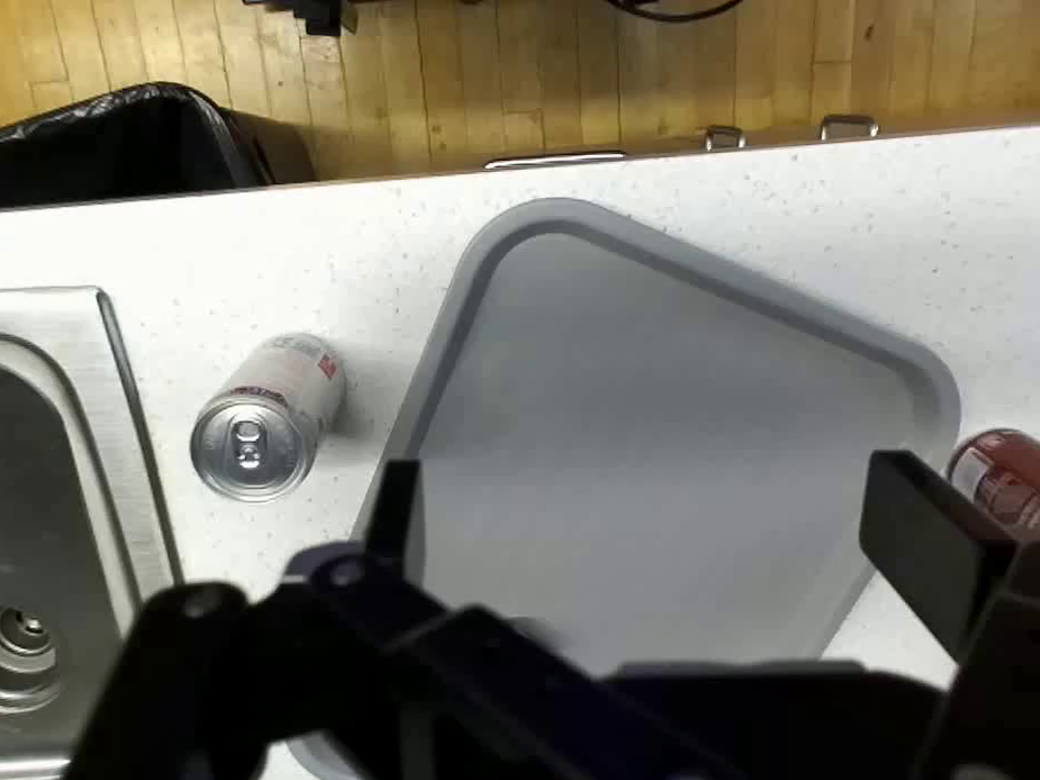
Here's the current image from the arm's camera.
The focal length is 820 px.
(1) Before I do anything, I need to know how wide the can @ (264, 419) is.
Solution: 50 millimetres
